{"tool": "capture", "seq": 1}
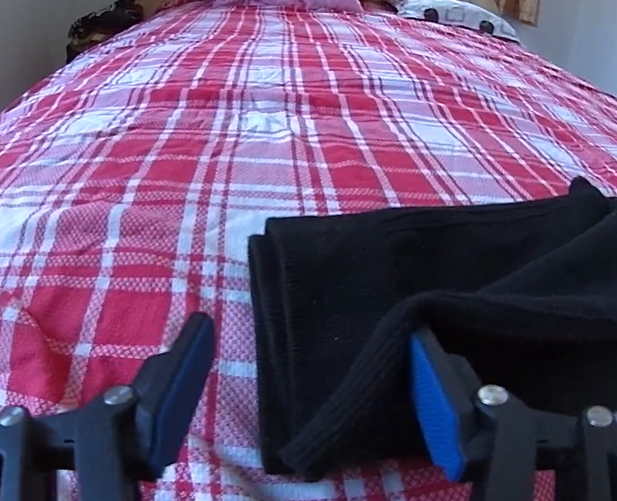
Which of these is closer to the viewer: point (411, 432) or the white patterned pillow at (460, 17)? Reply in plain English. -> In the depth comparison of point (411, 432) and the white patterned pillow at (460, 17), the closer one is point (411, 432).
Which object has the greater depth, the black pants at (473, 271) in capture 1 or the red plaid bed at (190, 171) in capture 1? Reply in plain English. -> Between the black pants at (473, 271) in capture 1 and the red plaid bed at (190, 171) in capture 1, the more distant from the lens is the red plaid bed.
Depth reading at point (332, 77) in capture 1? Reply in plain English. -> The depth of point (332, 77) in capture 1 is 45 cm.
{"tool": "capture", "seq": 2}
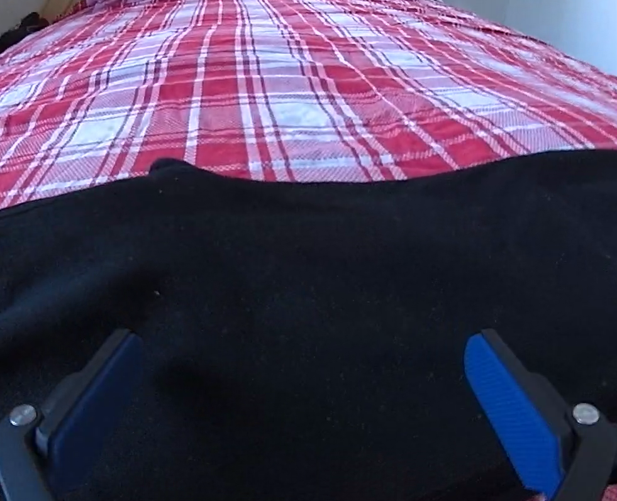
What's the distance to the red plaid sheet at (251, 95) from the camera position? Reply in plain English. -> From the lens, the red plaid sheet at (251, 95) is about 31 cm away.
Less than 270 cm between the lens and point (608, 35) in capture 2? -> yes
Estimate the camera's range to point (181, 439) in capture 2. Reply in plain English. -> From the lens, point (181, 439) in capture 2 is about 10 cm away.
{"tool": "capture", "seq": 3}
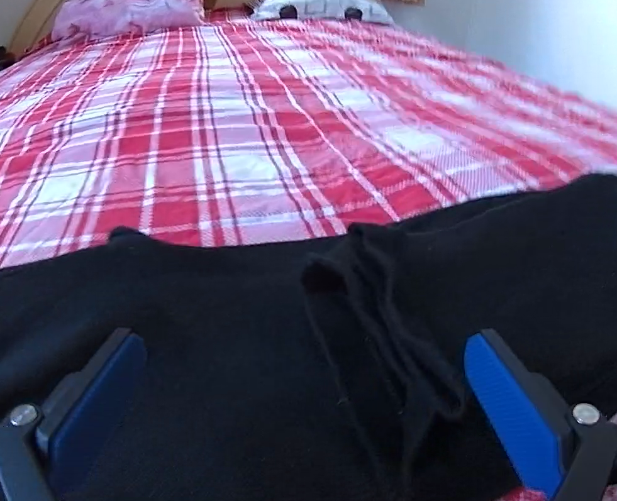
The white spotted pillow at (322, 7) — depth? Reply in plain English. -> Measured from the camera, the white spotted pillow at (322, 7) is 130 cm away.
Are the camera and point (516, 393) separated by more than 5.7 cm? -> yes
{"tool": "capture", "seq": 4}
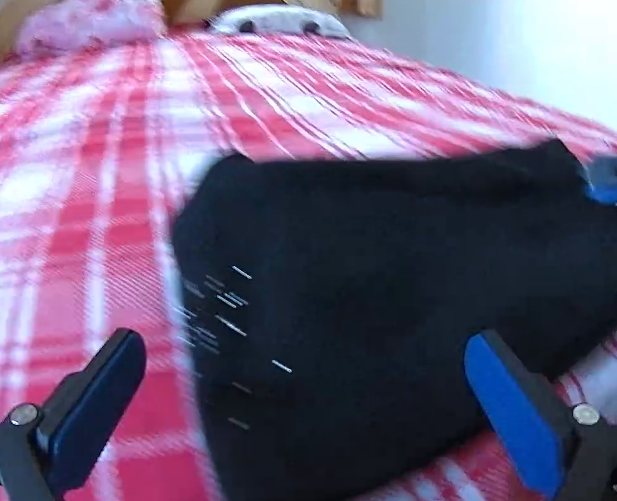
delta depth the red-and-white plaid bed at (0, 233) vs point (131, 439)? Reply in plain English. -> Relative to point (131, 439), the red-and-white plaid bed at (0, 233) is further back by 9 cm.
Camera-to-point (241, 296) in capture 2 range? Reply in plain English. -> The distance from the camera to point (241, 296) in capture 2 is 13 cm.
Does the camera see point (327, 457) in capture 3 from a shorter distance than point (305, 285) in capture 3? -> yes
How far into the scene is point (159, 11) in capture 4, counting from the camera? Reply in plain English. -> From where the picture was taken, point (159, 11) in capture 4 is about 109 cm away.
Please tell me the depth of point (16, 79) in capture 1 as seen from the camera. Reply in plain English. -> The depth of point (16, 79) in capture 1 is 115 cm.
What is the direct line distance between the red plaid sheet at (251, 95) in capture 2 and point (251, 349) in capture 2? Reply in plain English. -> The vector from the red plaid sheet at (251, 95) in capture 2 to point (251, 349) in capture 2 has a length of 26 cm.
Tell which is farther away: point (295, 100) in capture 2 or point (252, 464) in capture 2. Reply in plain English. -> Between point (295, 100) in capture 2 and point (252, 464) in capture 2, the object deeper in the scene is point (295, 100) in capture 2.
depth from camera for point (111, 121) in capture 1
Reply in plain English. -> Point (111, 121) in capture 1 lies at roughly 30 cm from the camera.
